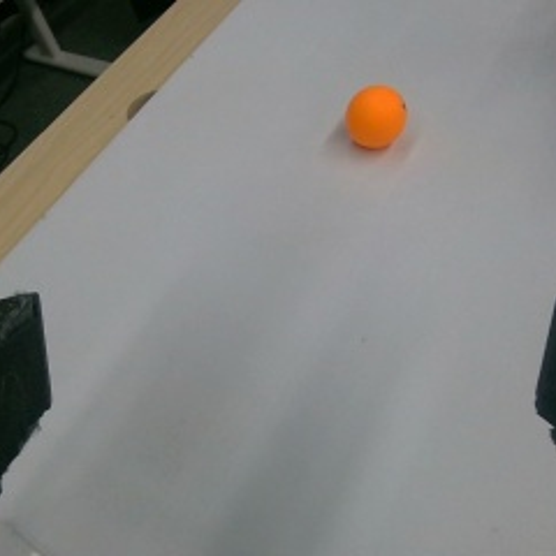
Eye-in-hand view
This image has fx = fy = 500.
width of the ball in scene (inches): 1.5
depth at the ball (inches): 12.8
